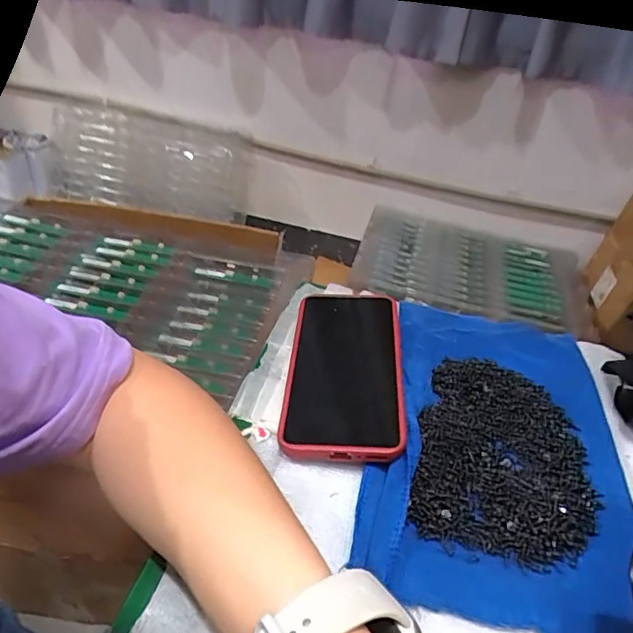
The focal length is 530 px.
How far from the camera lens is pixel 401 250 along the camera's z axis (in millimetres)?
1514

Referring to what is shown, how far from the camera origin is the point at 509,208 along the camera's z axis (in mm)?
1537

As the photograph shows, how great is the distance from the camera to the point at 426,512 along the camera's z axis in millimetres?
299

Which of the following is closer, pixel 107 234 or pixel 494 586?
pixel 494 586

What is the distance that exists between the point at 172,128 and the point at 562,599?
5.302 feet

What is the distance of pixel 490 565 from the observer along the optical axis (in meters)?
0.281

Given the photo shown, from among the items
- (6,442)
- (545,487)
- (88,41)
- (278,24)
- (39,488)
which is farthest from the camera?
(88,41)

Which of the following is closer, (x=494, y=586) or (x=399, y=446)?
(x=494, y=586)

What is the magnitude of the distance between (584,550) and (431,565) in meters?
0.089

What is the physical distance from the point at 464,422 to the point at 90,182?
1620mm

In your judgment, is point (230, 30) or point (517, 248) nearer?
point (230, 30)

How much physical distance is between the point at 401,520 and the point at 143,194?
156.1 cm

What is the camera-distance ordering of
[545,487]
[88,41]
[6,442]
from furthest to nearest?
[88,41] → [545,487] → [6,442]

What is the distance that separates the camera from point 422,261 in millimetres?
1502

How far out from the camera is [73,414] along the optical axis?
0.910 feet

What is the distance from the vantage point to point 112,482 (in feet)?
0.913

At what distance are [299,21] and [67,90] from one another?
0.768 meters

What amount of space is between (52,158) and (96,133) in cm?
20.5

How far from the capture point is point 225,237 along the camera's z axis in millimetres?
964

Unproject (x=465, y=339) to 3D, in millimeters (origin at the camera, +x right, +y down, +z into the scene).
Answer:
(119, 18, 421)

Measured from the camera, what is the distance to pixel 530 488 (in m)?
0.310

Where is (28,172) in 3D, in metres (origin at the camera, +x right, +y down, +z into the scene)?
(-0.965, -0.483, 1.765)

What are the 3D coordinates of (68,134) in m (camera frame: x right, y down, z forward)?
(-0.765, -0.561, 1.624)
